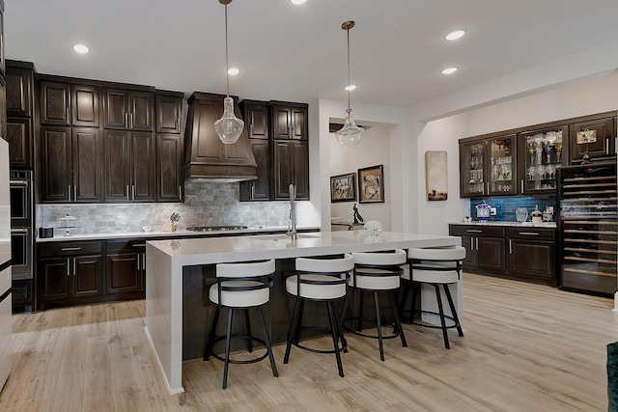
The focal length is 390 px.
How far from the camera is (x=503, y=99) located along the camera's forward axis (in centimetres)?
514

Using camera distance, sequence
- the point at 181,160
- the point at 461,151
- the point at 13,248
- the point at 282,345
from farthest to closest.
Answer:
1. the point at 461,151
2. the point at 181,160
3. the point at 13,248
4. the point at 282,345

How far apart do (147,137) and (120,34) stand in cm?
185

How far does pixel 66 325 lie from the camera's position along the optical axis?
395 cm

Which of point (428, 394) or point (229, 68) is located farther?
point (229, 68)

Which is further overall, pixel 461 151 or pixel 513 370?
pixel 461 151

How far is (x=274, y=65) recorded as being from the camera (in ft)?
14.9

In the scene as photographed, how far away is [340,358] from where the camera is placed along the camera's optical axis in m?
2.76

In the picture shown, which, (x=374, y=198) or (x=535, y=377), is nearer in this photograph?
(x=535, y=377)

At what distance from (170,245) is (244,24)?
2.06m

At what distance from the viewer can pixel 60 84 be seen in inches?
189

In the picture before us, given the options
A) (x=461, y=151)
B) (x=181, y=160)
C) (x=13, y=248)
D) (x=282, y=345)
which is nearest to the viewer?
(x=282, y=345)

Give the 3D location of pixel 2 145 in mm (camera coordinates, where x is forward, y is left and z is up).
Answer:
(2500, 1961, 389)

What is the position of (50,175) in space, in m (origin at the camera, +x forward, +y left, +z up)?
(4.76, 3.15, 0.38)

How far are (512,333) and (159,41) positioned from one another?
429 cm

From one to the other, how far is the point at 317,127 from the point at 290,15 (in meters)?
2.65

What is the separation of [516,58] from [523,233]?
262 cm

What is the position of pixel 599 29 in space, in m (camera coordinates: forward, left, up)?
(3.74, -2.77, 1.69)

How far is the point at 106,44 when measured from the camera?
12.8ft

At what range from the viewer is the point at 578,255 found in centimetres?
504

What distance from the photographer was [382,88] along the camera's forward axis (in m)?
5.46

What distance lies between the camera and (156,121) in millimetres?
5402

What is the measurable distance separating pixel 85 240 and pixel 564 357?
498 cm
